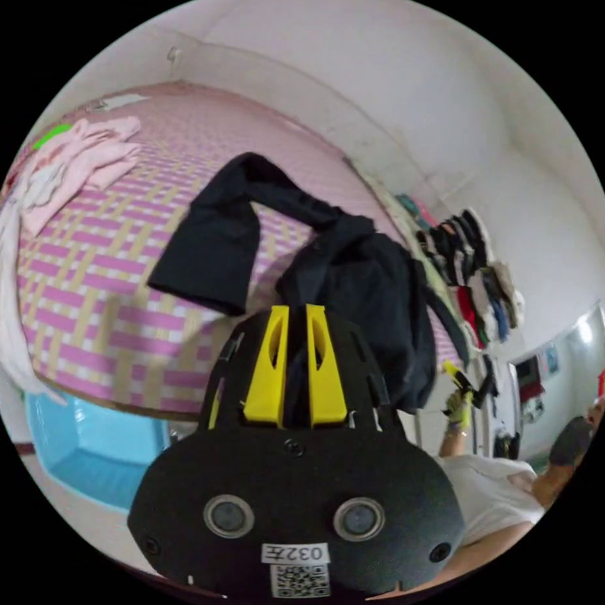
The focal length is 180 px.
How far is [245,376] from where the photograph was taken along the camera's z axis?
7.3 cm

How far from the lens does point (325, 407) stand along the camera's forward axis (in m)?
0.06

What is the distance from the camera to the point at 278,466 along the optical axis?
0.04 meters

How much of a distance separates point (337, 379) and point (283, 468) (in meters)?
0.04

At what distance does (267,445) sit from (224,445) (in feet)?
0.05

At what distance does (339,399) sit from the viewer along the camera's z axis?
64 mm

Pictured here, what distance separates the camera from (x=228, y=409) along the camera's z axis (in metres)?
0.06

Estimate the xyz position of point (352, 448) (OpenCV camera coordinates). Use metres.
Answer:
(0.015, 0.044, 0.044)

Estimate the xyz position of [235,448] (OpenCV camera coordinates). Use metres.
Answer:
(-0.020, 0.045, 0.043)

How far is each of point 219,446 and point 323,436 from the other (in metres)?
0.03

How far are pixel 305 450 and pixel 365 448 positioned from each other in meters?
0.02

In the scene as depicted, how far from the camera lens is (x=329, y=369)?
0.253 ft

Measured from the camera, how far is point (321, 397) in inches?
2.57

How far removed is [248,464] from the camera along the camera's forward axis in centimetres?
3.9

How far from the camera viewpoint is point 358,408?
0.06 meters

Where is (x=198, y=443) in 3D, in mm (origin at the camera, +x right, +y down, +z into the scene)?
(-34, 45, 42)

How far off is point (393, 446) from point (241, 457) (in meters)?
0.05
